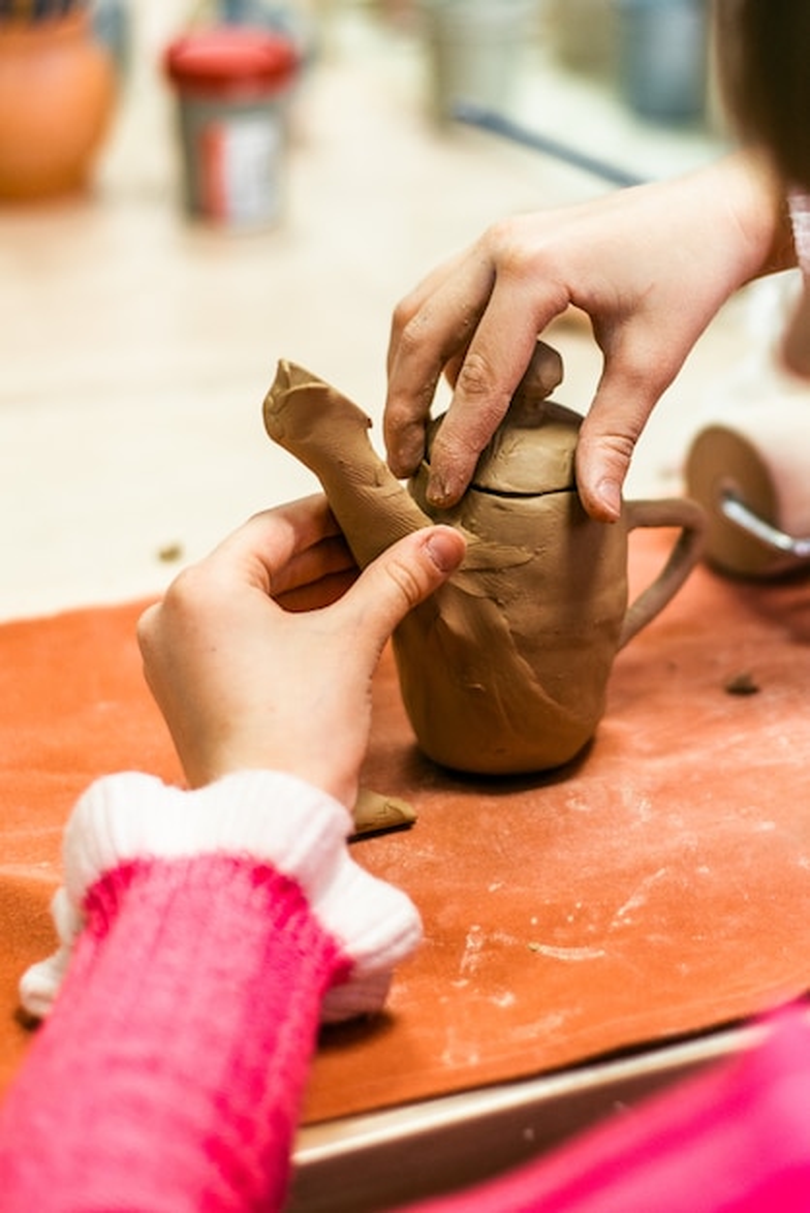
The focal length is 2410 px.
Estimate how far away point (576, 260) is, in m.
0.73
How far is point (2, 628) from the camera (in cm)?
85.1
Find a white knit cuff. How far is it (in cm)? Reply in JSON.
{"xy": [245, 834], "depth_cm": 61.4}
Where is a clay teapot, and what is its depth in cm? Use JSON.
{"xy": [508, 580], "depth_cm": 70.9}
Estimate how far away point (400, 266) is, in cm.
127.6
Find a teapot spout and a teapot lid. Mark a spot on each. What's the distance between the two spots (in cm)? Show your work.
Teapot spout: pixel (340, 460), depth ≈ 69.4 cm
Teapot lid: pixel (529, 450), depth ≈ 71.4 cm
Gap across the image ≈ 5.6 cm
Depth gap = 71.4 - 69.4 = 2.0 cm
Straight-line distance = sqrt(gap across the image^2 + depth gap^2) = sqrt(5.6^2 + 2.0^2) = 5.9 cm
